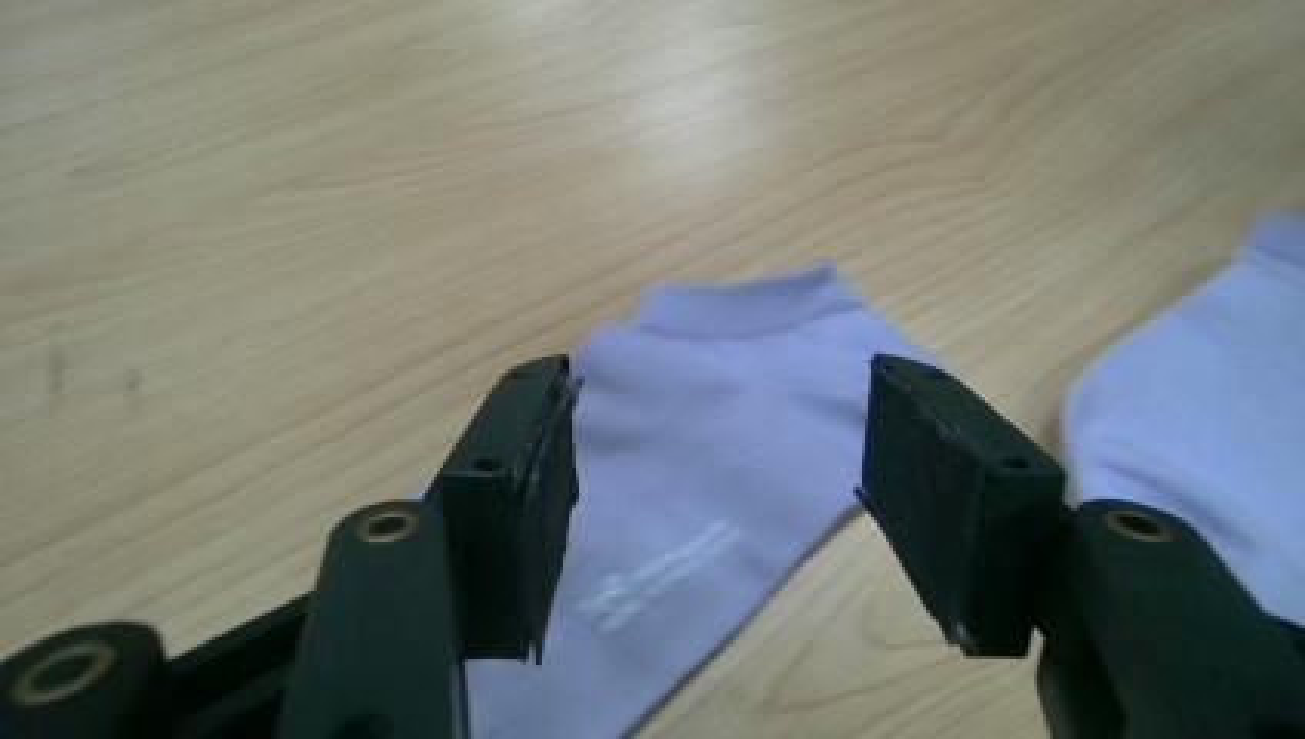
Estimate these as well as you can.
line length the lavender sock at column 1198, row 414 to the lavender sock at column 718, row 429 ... 134 millimeters
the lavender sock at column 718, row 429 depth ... 181 millimeters
